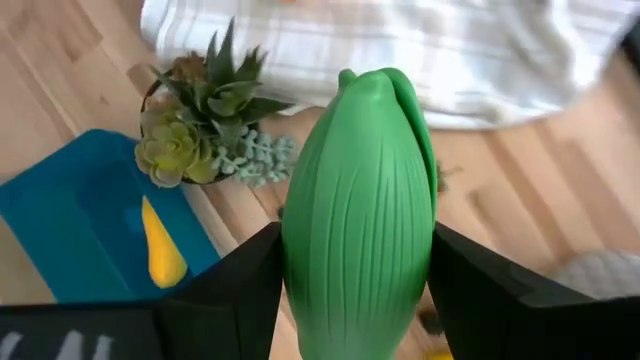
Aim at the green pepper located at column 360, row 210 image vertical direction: up
